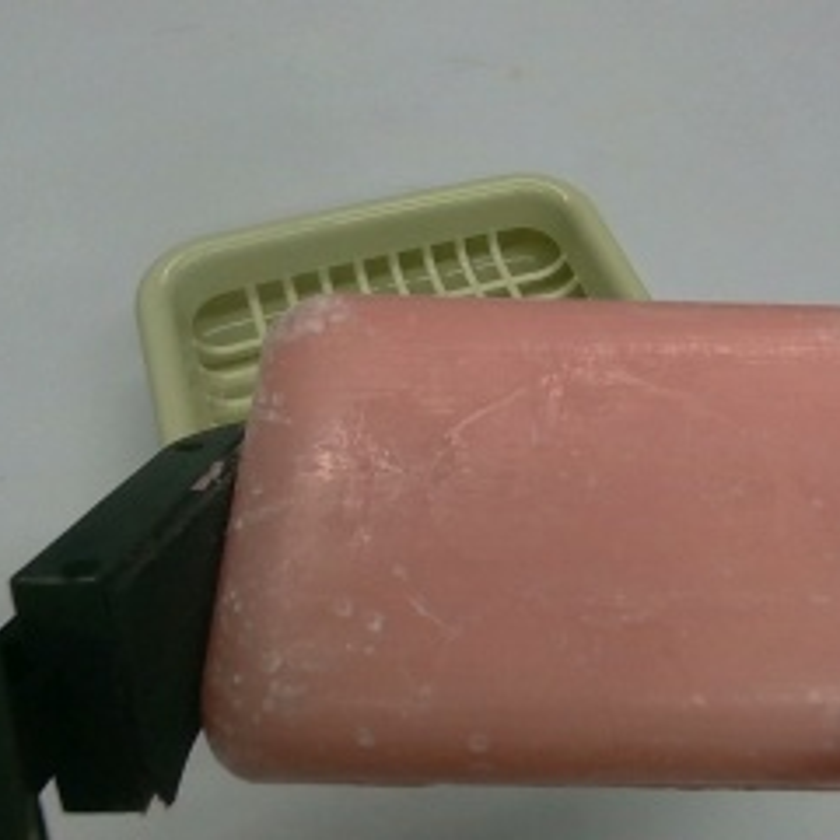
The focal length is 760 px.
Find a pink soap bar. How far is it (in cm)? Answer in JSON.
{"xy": [596, 568], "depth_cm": 6.7}
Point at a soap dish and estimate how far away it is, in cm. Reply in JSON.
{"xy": [502, 236], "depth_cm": 21.7}
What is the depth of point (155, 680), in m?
0.066
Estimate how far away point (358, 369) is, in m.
0.075
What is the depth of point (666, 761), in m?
0.063
